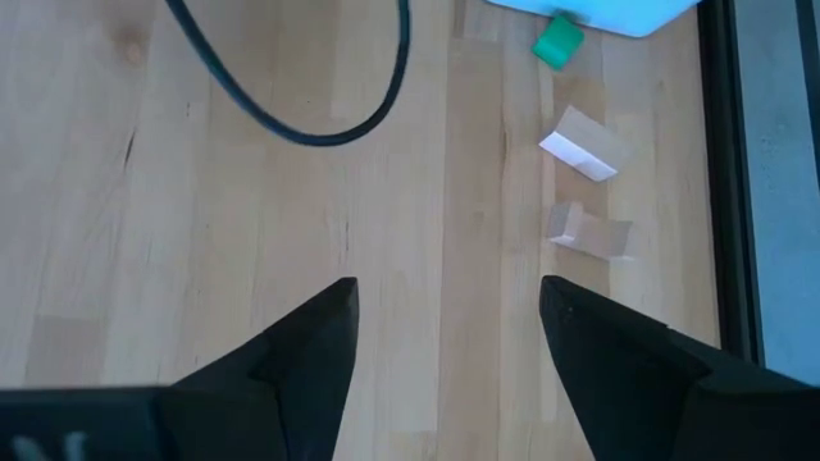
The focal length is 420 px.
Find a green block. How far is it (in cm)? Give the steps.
Position in the image: (556, 41)
Edge pixels: (543, 32), (573, 53)
Size in pixels = √((573 − 543)² + (53 − 32)²) = 37 px
True size ≈ 3.2 cm
Depth = focal length × true size / size in pixels = 420 × 3.2 / 37 = 36.3 cm
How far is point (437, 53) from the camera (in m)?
0.352
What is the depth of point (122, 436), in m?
0.035
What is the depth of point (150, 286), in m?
0.296
